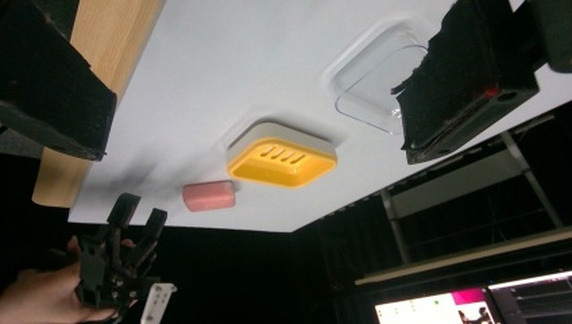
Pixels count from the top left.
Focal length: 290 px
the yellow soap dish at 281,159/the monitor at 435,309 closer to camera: yellow soap dish
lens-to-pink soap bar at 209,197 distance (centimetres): 44.5
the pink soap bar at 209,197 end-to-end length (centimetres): 7.8
